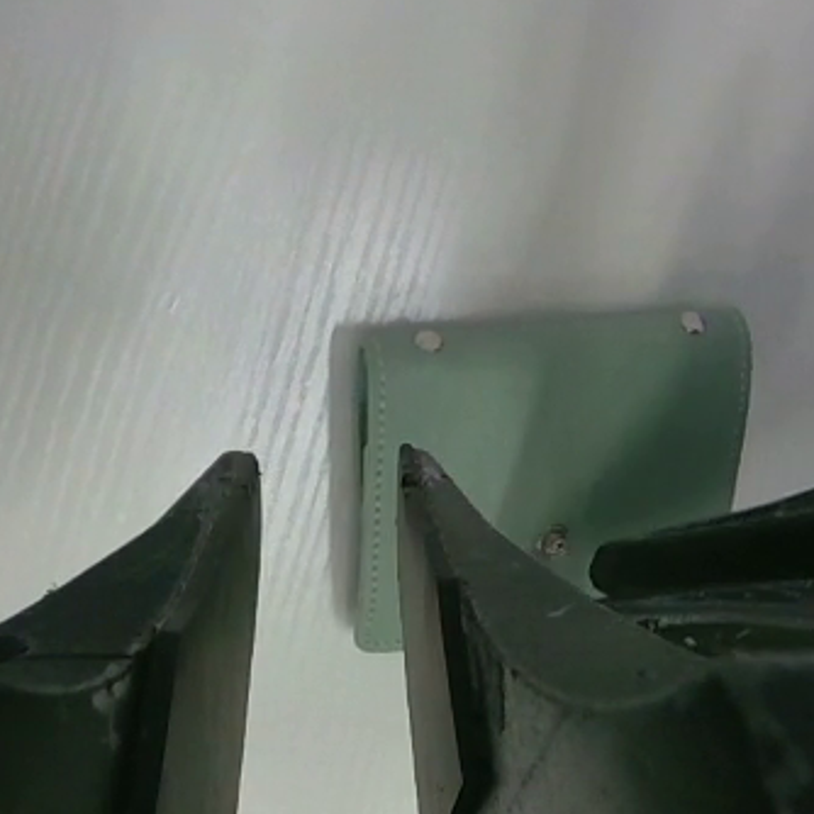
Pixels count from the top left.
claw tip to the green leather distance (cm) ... 10.7
